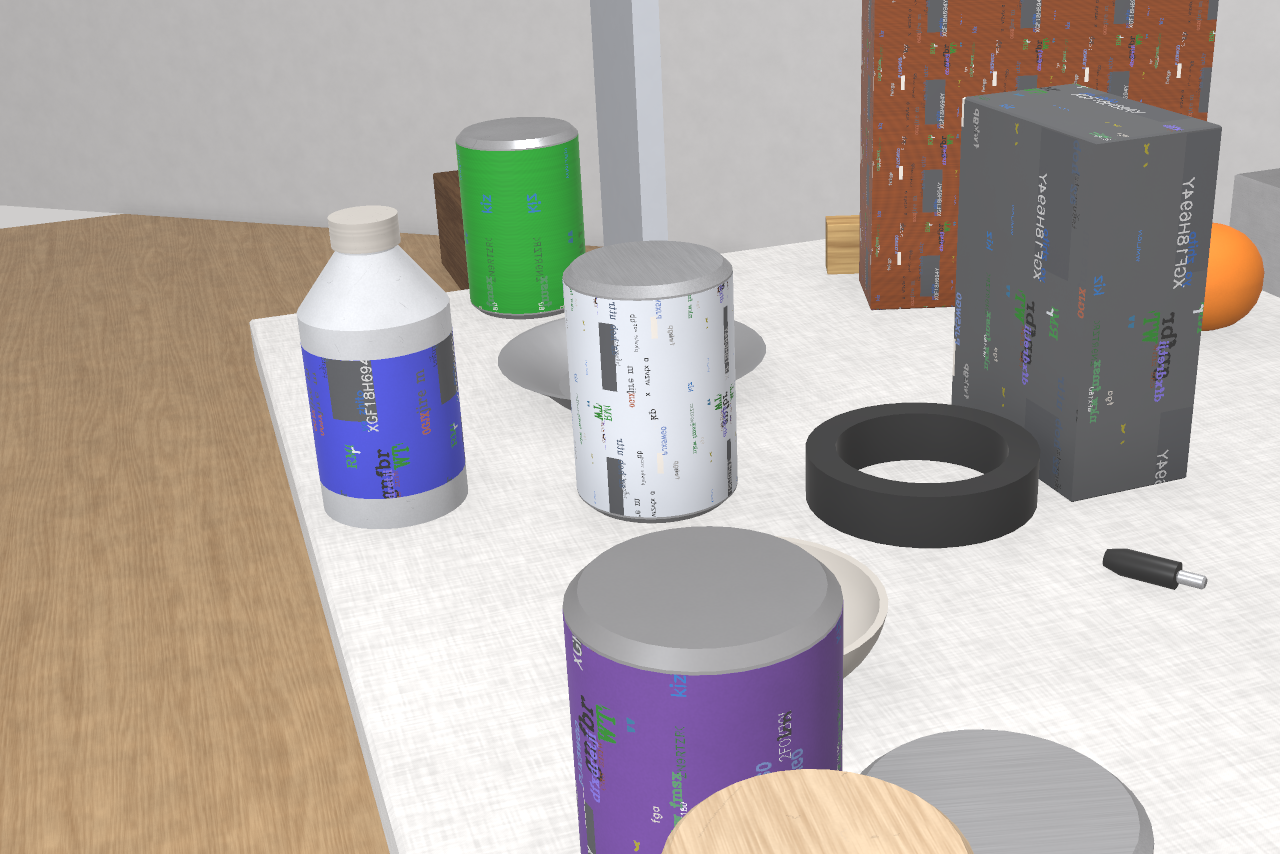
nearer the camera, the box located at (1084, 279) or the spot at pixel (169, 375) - The box located at (1084, 279).
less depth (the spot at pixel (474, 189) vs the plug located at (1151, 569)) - The plug located at (1151, 569).
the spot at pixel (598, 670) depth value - 15.4 inches.
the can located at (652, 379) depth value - 25.8 inches.
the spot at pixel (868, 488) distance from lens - 25.7 inches.
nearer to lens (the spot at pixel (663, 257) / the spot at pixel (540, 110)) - The spot at pixel (663, 257).
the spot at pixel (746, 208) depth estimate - 162.7 inches.
